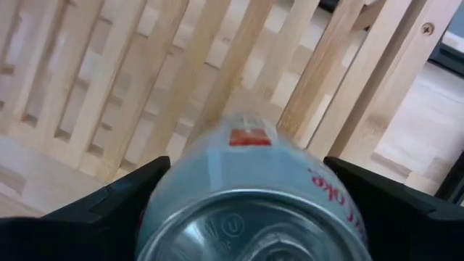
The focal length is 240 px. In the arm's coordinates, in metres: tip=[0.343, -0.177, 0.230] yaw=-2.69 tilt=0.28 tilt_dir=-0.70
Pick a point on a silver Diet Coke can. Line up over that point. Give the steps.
Silver Diet Coke can: at (253, 192)
Where the gripper would land: (253, 168)
Error right in the picture ≈ 0.001 m
Error up in the picture ≈ 0.009 m, after correcting for the viewing angle (in raw pixels, the point is below the landing spot)
Picture right, in the arm's axes = (cos(yaw), sin(yaw)) = (cos(-2.69), sin(-2.69)) = (-0.900, -0.436)
Picture up, in the arm's axes = (-sin(yaw), cos(yaw)) = (0.436, -0.900)
Move = error right × picture right + error up × picture up = 0.001 × (-0.900, -0.436) + 0.009 × (0.436, -0.900) = (0.003, -0.009) m
Target = tip + move = (0.343, -0.177) + (0.003, -0.009) = (0.346, -0.186) m
Distance to move = √(0.003² + (-0.009)²) = 0.009 m
Lined up to begin with (within 0.02 m)? 0.009 < 0.02, so yes
